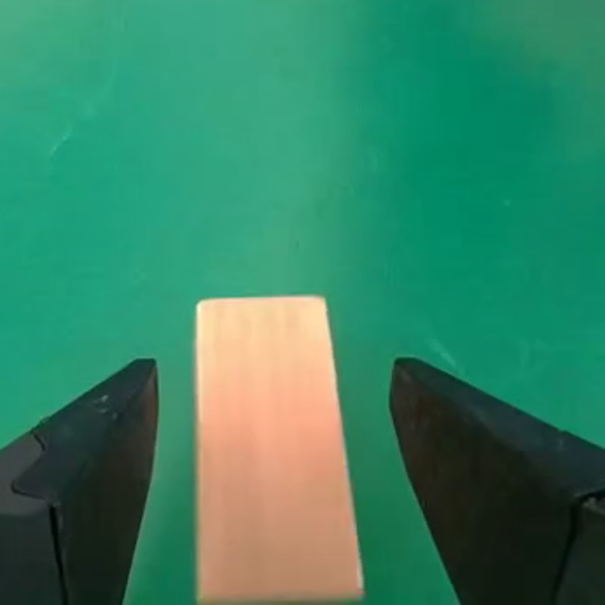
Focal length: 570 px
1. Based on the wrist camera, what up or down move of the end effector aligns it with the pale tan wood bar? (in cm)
Down by 0.3 centimeters
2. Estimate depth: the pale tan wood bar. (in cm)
~9.8 centimeters
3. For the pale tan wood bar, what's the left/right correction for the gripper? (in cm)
Left by 0.2 centimeters
